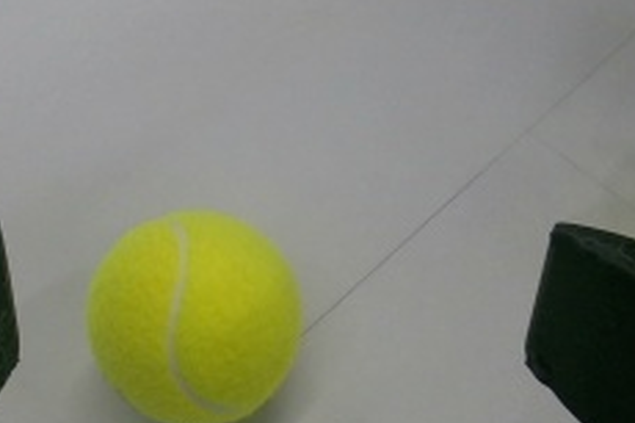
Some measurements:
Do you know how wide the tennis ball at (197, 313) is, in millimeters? 63 millimeters
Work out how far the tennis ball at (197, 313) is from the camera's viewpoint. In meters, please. 0.160 meters
